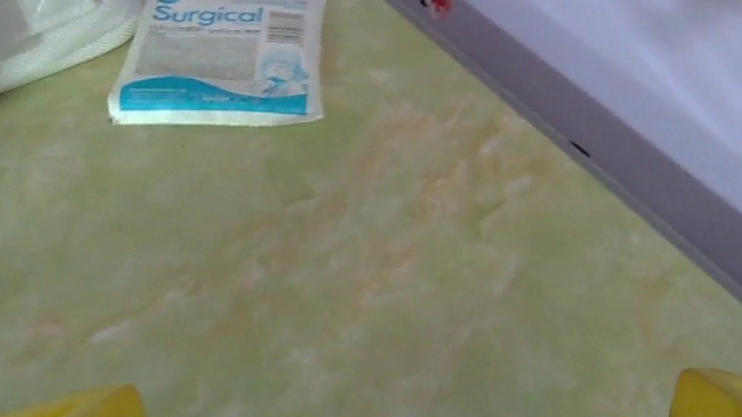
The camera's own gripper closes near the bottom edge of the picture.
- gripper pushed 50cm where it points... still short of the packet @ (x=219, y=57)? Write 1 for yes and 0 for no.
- 0
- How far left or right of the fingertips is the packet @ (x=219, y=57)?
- Left 9.1cm
